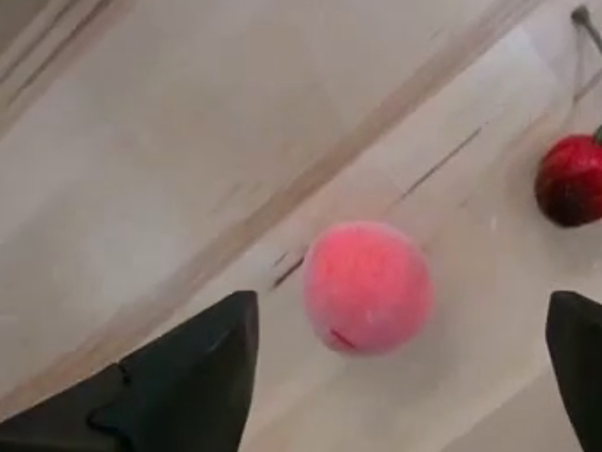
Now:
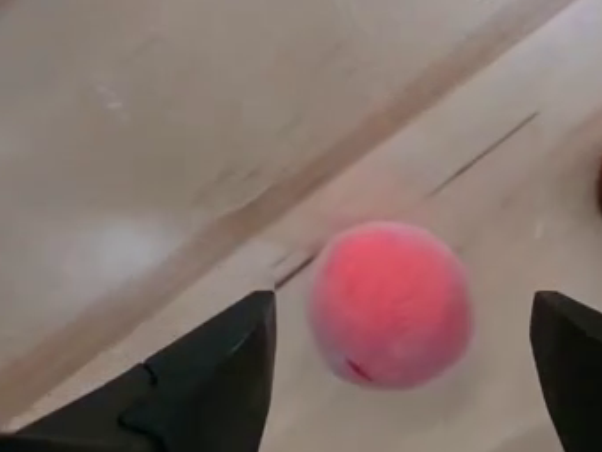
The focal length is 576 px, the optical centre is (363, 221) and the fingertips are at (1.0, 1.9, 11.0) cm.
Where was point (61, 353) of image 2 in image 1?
[102, 346]
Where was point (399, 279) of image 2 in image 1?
[373, 268]
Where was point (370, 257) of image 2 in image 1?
[347, 245]
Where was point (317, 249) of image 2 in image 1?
[307, 246]
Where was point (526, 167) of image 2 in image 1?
[475, 172]
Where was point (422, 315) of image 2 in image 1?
[392, 297]
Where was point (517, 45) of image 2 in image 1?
[456, 78]
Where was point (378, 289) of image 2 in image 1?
[356, 277]
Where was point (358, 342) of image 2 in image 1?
[342, 320]
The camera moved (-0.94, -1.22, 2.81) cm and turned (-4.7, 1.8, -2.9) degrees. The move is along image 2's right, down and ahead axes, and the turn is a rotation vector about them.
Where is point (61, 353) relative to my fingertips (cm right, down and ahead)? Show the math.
Same point in image 1: (102, 346)
Lens distortion: small
Without the rotation = (102, 346) rotated by (4.7, -1.8, 2.9) degrees = (79, 285)
Parallax in y = 285 - 353 = -68 px
Pixels from centre = 285 - 221 = 64 px
Depth = (focal length * move down - pixels from centre * move ahead) / parallax = (576 * (-1.22) - 64 * 2.81) / (-68) = (-702.72 - 179.84) / (-68) = -882.56 / (-68) = 13.0 cm
Right of the camera = (x - centre x) * depth / focal length = (61 - 363) * 13.0 / 576 = -6.8 cm
Down from the camera = (y - centre y) * depth / focal length = (353 - 221) * 13.0 / 576 = 3.0 cm
From the fingertips = (right, down, depth) - fingertips = (-6.8, 3.0, 13.0) - (1.0, 1.9, 11.0) = (-7.8, 1.1, 2.0) cm
Between the fingers? no
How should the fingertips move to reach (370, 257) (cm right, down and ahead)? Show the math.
Same point in image 1: (347, 245)
Lens distortion: small
Without the rotation = (347, 245) rotated by (4.7, -1.8, 2.9) degrees = (329, 196)
Parallax in y = 196 - 257 = -61 px
Pixels from centre = 196 - 221 = -25 px
Depth = (focal length * move down - pixels from centre * move ahead) / parallax = (576 * (-1.22) - (-25) * 2.81) / (-61) = (-702.72 - (-70.25)) / (-61) = -632.47 / (-61) = 10.4 cm
Right of the camera = (x - centre x) * depth / focal length = (370 - 363) * 10.4 / 576 = 0.1 cm
Down from the camera = (y - centre y) * depth / focal length = (257 - 221) * 10.4 / 576 = 0.7 cm
From the fingertips = (right, down, depth) - fingertips = (0.1, 0.7, 10.4) - (1.0, 1.9, 11.0) = (-0.9, -1.2, -0.6) cm
Between the fingers? maybe
